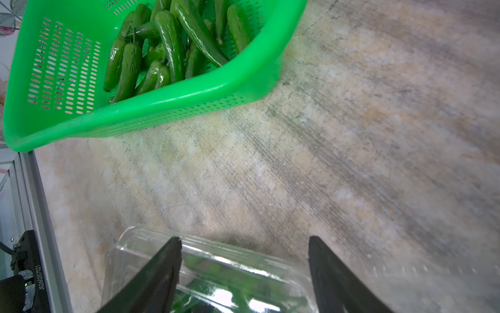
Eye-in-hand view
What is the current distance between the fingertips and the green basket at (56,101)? 13.3 inches
